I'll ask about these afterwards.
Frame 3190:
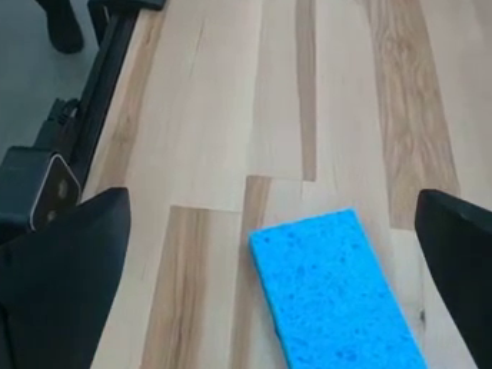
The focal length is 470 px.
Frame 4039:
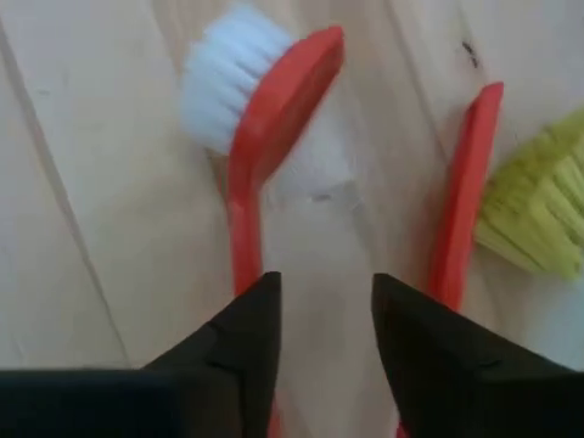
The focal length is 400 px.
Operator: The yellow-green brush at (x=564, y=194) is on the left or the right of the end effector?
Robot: Right.
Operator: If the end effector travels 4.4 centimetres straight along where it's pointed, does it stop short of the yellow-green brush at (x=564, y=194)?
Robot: No.
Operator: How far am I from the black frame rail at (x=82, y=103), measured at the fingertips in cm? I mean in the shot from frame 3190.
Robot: 25.2 centimetres.
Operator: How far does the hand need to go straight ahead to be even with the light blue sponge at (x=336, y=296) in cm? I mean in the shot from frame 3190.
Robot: 10.3 centimetres.
